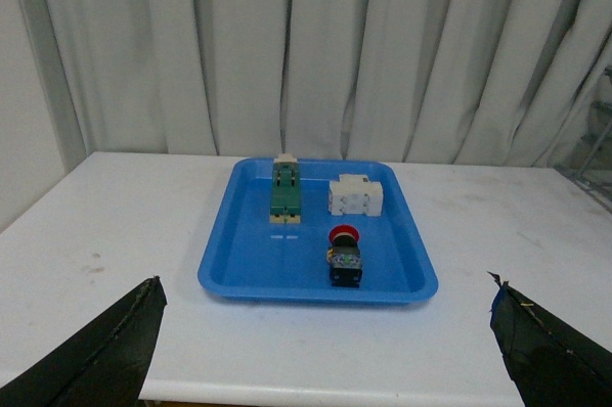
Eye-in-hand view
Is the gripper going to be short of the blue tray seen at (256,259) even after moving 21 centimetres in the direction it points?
yes
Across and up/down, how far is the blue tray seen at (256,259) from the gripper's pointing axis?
left: 4.6 centimetres, down: 25.4 centimetres
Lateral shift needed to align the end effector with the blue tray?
left: 4.6 centimetres
